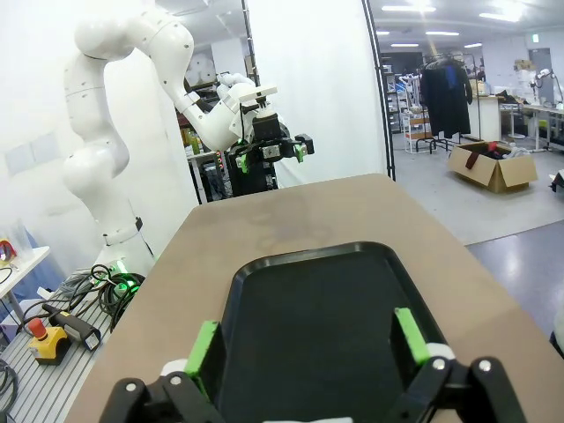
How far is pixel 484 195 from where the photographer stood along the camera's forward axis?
2.688 m

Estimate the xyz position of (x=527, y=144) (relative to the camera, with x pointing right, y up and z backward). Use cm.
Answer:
(433.1, 137.7, -427.3)

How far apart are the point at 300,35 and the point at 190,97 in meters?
1.724

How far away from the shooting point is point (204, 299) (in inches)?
19.15

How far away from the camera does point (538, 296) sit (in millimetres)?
1315

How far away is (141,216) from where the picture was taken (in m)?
1.744

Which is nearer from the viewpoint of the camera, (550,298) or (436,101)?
(550,298)

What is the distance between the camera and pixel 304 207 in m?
0.768

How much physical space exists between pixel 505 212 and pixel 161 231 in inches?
106.79

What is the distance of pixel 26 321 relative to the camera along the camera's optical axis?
639mm

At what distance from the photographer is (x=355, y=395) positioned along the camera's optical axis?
28.0cm

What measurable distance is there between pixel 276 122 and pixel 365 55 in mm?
1915

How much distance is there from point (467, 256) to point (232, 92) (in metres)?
0.556

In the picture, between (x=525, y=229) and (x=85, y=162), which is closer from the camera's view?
(x=85, y=162)

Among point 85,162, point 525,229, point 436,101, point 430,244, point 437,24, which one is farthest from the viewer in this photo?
point 437,24

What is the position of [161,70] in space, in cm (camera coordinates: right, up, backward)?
(-26.9, 34.0, -61.8)

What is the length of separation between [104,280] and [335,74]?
202.8 centimetres

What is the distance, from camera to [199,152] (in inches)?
111.47

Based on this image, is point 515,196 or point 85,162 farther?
point 515,196

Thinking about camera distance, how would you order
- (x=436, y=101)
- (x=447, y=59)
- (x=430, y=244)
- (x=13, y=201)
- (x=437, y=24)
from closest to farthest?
(x=430, y=244) < (x=13, y=201) < (x=447, y=59) < (x=436, y=101) < (x=437, y=24)

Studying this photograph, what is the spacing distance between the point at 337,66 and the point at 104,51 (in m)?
1.871

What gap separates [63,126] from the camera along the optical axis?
5.135 feet

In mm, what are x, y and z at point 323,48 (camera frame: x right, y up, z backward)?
(301, 1246, -2031)
